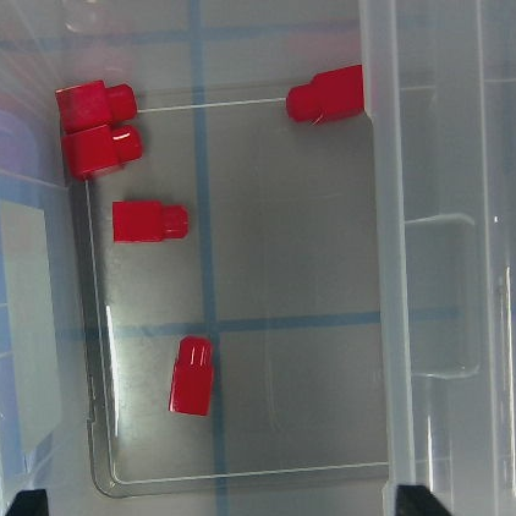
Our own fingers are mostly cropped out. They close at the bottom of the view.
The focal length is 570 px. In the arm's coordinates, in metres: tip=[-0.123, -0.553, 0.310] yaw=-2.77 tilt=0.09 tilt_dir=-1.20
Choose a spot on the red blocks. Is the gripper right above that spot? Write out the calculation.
Red blocks: pixel (191, 374)
Where the gripper would land: (193, 361)
Gap right in the image ≈ -0.002 m
Gap up in the image ≈ -0.010 m
Image right, in the arm's axes = (cos(yaw), sin(yaw)) = (cos(-2.77), sin(-2.77)) = (-0.932, -0.363)
Image up, in the arm's axes = (-sin(yaw), cos(yaw)) = (0.363, -0.932)
Move = gap right × image right + gap up × image up = -0.002 × (-0.932, -0.363) + (-0.010) × (0.363, -0.932) = (-0.002, 0.010) m
Target = tip + move = (-0.123, -0.553) + (-0.002, 0.010) = (-0.125, -0.543) m
Length of the move = √((-0.002)² + 0.010²) = 0.010 m
Lined up (within 0.02 m)? 0.010 < 0.02, so yes
